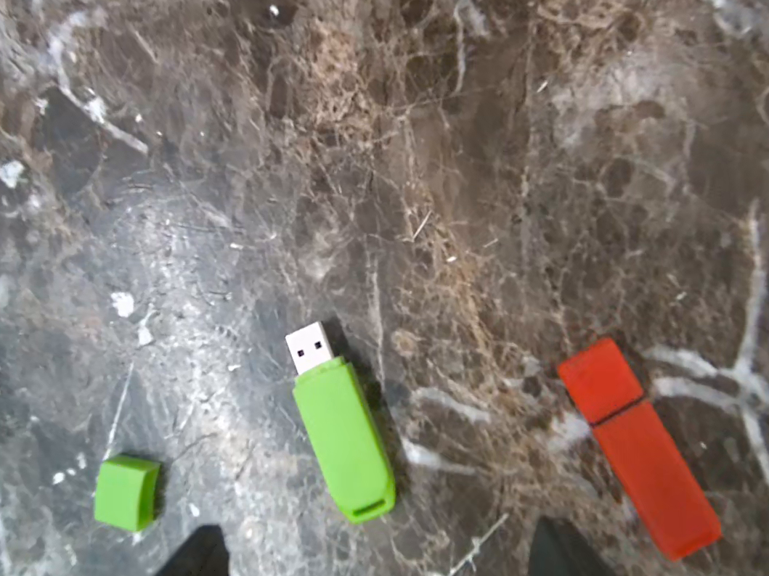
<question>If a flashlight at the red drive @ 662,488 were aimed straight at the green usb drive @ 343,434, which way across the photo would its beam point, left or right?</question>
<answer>left</answer>
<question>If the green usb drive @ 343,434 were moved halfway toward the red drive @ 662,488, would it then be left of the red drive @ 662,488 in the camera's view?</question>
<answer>yes</answer>
